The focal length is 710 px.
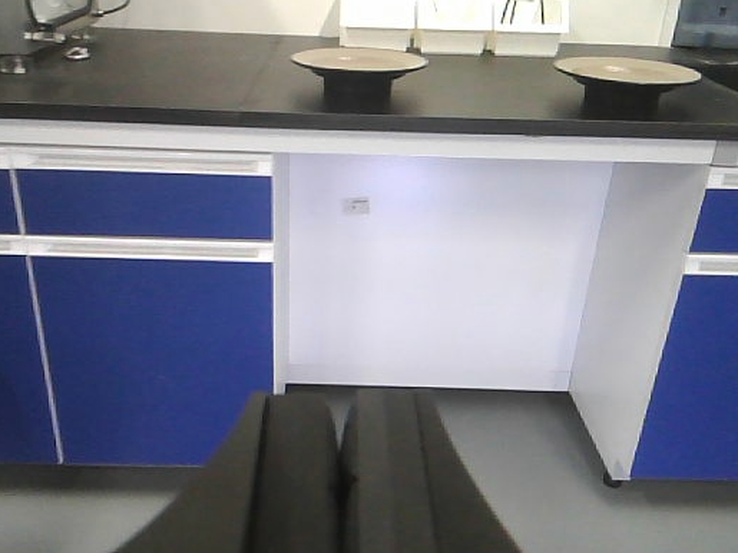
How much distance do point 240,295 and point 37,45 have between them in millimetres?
538

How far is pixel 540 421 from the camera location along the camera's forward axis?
161.6 centimetres

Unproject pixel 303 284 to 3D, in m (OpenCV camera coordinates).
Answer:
(-0.146, 0.018, 1.553)

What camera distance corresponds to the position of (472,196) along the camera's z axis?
1479 mm

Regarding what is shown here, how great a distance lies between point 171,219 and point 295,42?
66.4cm

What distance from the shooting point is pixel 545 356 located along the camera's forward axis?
1.658 metres

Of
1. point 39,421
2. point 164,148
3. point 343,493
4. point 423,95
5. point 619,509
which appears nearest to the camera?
point 343,493

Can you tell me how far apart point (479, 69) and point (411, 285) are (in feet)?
1.582

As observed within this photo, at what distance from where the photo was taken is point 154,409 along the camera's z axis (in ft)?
4.087

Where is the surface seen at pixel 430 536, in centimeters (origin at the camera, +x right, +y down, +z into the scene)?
(0.7, 2.8, 7.8)

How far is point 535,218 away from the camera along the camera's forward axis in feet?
4.937

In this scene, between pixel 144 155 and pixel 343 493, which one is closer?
pixel 343 493

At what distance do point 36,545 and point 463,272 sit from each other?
970 mm

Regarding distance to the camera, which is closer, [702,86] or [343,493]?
[343,493]

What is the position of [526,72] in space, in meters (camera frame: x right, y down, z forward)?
(0.296, -0.386, 1.346)

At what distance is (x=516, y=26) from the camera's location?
4.847ft

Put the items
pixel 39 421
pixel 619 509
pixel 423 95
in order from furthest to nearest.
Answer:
pixel 619 509, pixel 39 421, pixel 423 95

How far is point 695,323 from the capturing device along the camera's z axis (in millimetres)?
1215

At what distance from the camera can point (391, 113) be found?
40.20 inches

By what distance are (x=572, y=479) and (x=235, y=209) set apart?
0.877m

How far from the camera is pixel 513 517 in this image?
135.9 centimetres

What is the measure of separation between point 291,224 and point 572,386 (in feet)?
2.464

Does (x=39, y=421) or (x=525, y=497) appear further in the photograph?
(x=525, y=497)
